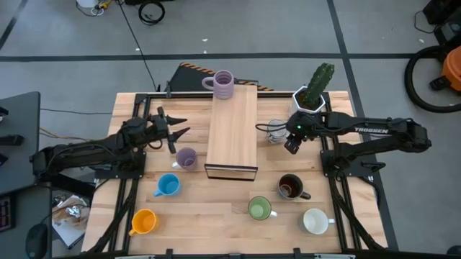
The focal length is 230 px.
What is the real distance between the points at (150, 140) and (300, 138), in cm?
57.1
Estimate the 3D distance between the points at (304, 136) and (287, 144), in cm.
7.2
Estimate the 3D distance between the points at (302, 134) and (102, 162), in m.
0.766
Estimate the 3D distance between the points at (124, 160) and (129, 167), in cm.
5.8
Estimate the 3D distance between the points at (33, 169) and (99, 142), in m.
0.207
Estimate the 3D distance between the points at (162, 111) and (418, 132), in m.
0.852
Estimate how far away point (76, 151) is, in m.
0.752
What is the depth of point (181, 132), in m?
0.869
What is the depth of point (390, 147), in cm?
76.5
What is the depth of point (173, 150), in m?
0.830
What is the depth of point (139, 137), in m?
0.795
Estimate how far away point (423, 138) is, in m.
0.688
